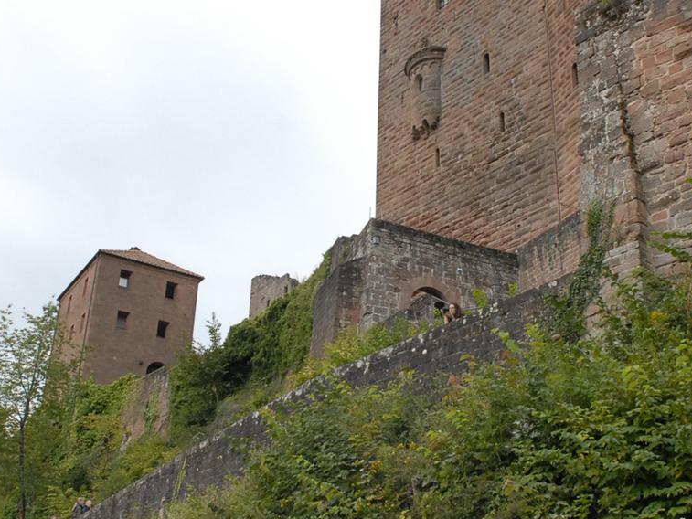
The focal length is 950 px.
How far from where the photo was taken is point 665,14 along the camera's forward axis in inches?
351

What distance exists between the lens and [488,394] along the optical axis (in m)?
7.43

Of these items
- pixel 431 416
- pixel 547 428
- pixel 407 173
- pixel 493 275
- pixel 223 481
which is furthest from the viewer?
pixel 407 173

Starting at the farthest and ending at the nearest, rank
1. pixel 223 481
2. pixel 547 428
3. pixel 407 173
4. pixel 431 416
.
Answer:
pixel 407 173 → pixel 223 481 → pixel 431 416 → pixel 547 428

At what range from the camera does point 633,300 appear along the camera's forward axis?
25.9 ft

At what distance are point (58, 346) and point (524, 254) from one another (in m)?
13.3

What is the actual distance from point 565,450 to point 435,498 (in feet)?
3.78

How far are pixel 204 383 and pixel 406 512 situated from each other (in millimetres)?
15578

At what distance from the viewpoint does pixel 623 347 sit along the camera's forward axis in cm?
762

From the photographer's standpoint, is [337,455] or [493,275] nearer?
[337,455]

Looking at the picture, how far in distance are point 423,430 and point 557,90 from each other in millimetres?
13170

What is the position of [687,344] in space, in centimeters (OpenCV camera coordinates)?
(250, 62, 700)

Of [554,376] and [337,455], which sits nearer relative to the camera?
[554,376]

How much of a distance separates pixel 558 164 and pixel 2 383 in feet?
46.4

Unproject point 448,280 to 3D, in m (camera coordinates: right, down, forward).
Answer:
(1.92, 0.40, 17.86)

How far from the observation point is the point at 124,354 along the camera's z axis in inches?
1566

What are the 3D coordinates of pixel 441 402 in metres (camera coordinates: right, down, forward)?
(0.92, 1.38, 9.20)

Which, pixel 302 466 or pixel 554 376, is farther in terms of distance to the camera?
pixel 302 466

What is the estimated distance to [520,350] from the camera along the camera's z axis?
8.47m

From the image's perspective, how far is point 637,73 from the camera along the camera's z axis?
8998 mm

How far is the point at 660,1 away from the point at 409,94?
1580 cm

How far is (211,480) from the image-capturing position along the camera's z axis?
43.0 ft

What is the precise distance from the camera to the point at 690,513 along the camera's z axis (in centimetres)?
569
